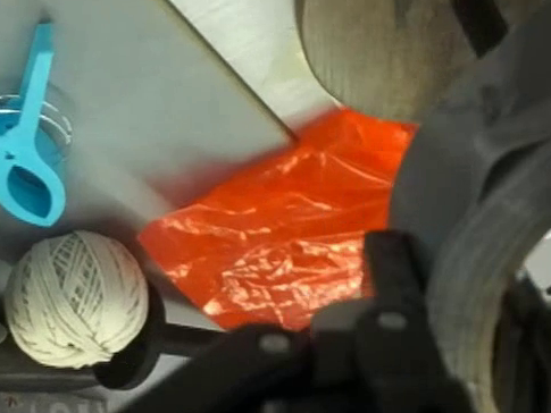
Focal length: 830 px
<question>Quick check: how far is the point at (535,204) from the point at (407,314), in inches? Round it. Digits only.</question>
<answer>1</answer>
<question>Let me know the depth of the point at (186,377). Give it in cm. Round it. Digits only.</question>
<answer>11</answer>
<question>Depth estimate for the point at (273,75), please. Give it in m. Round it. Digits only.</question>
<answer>0.44</answer>
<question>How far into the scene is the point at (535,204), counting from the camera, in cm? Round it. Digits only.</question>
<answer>13</answer>
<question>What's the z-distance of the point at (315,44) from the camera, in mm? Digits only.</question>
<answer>412</answer>
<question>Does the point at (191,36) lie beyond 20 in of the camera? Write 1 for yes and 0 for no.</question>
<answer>0</answer>
